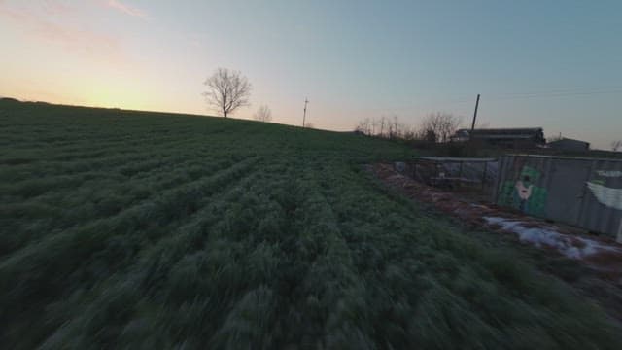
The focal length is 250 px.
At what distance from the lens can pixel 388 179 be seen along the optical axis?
13.6m

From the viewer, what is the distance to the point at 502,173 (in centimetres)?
1167

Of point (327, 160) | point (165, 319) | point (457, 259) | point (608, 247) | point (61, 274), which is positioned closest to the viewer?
point (165, 319)

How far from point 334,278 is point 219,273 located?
4.63 feet

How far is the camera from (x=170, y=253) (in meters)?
3.32

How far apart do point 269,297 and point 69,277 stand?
222cm

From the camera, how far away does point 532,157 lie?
10461mm

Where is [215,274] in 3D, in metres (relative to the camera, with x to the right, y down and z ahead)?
(-1.13, 1.17, 2.94)

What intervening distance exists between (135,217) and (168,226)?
576mm

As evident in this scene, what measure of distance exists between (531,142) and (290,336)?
79.0 metres

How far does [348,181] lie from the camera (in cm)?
1016

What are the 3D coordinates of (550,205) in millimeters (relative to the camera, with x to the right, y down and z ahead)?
(9175, 1172, 9570)

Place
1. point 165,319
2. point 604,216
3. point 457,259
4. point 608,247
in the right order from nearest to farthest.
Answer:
point 165,319
point 457,259
point 608,247
point 604,216

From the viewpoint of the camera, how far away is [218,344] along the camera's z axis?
2035 mm

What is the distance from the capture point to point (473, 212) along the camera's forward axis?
7.68m

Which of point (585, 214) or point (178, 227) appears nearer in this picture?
point (178, 227)

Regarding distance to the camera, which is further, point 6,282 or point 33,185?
point 33,185

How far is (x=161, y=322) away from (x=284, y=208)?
157 inches

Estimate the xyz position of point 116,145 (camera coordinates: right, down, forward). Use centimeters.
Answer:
(-1039, -158, 1333)

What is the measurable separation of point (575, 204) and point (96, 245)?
525 inches

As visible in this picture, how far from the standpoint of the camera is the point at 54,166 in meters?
7.23

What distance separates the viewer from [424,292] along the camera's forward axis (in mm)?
2922
